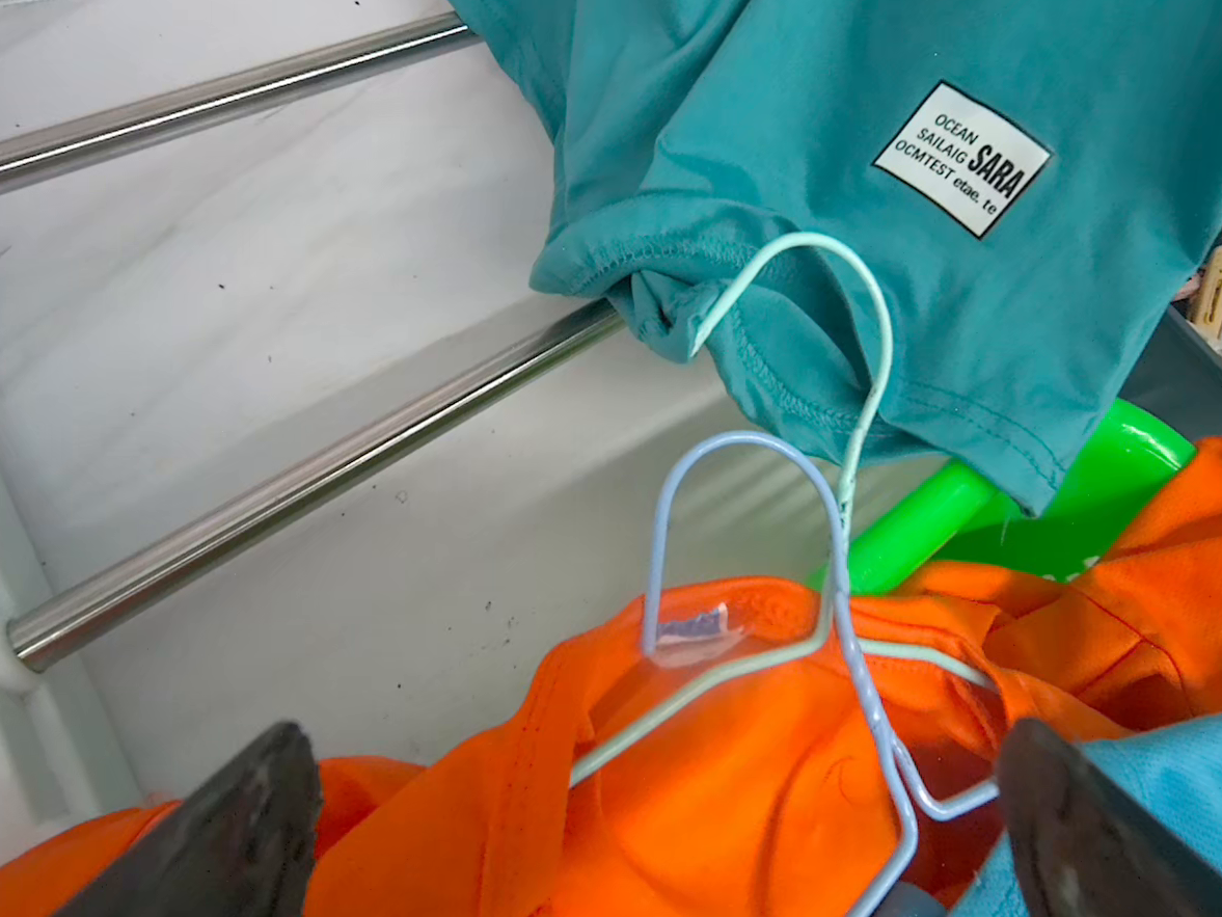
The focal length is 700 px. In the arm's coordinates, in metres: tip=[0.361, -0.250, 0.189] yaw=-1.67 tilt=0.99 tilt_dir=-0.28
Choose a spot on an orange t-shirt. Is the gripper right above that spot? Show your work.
Orange t-shirt: at (667, 883)
Where the gripper would land: (584, 766)
Error right in the picture ~ 0.019 m
Error up in the picture ~ -0.020 m
Picture right, in the arm's axes = (cos(yaw), sin(yaw)) = (cos(-1.67), sin(-1.67)) = (-0.099, -0.995)
Picture up, in the arm's axes = (-sin(yaw), cos(yaw)) = (0.995, -0.099)
Move = error right * picture right + error up * picture up = 0.019 * (-0.099, -0.995) + (-0.020) * (0.995, -0.099) = (-0.022, -0.017) m
Goal = tip + move = (0.361, -0.250) + (-0.022, -0.017) = (0.339, -0.267) m
Distance to move = sqrt((-0.022)**2 + (-0.017)**2) = 0.028 m
Lined up (within 0.02 m)? 0.028 >= 0.02, so no
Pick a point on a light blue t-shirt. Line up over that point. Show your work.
Light blue t-shirt: at (944, 12)
Where the gripper would land: (584, 766)
Error right in the picture ~ 0.093 m
Error up in the picture ~ 0.192 m
Picture right, in the arm's axes = (cos(yaw), sin(yaw)) = (cos(-1.67), sin(-1.67)) = (-0.099, -0.995)
Picture up, in the arm's axes = (-sin(yaw), cos(yaw)) = (0.995, -0.099)
Move = error right * picture right + error up * picture up = 0.093 * (-0.099, -0.995) + 0.192 * (0.995, -0.099) = (0.182, -0.112) m
Goal = tip + move = (0.361, -0.250) + (0.182, -0.112) = (0.543, -0.362) m
Distance to move = sqrt(0.182**2 + (-0.112)**2) = 0.214 m
Lined up before moving (within 0.02 m)? 0.214 >= 0.02, so no
